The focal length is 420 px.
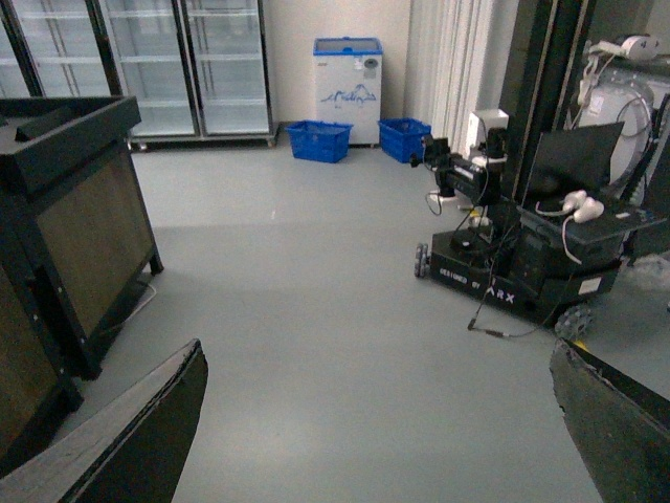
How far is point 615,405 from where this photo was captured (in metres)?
0.078

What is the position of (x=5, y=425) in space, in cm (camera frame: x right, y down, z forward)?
(-73.8, 37.9, 92.5)

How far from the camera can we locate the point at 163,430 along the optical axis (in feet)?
0.262

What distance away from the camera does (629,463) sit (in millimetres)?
76

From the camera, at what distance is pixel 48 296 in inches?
42.29

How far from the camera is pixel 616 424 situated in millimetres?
79

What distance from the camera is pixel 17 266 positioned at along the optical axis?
37.84 inches

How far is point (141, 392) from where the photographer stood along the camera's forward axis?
0.079m

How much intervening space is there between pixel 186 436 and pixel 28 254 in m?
1.151

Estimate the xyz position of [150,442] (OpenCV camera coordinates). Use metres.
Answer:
(-0.034, 0.034, 0.076)

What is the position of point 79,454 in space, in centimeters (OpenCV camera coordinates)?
(-4.0, 3.1, 6.5)

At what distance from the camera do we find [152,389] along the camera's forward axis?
80 mm

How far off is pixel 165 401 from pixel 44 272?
119.3 centimetres

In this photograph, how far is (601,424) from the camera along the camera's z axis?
3.24 inches
